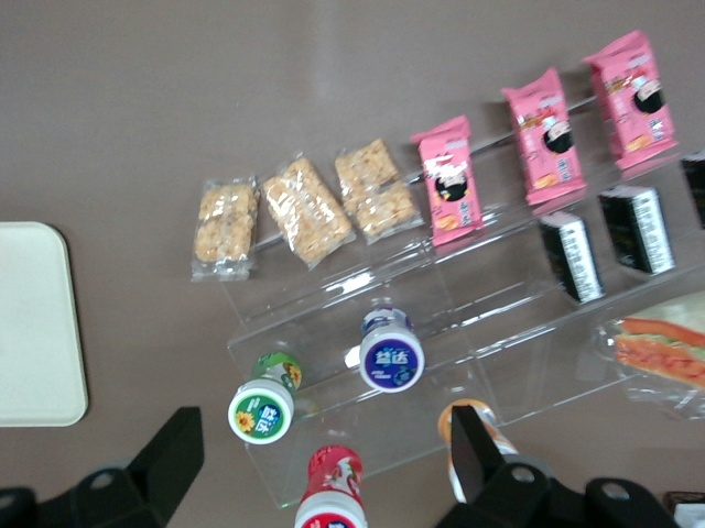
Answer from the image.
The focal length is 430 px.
nearest pick (the surface at (522, 282), the green gum seen at (264, 409)) ... The green gum seen at (264, 409).
camera-to-surface at (554, 145) distance ... 41.8 cm.
the surface at (248, 109) depth from viewpoint ... 48.4 cm.
distance from camera to the surface at (60, 360) ... 53.9 cm.
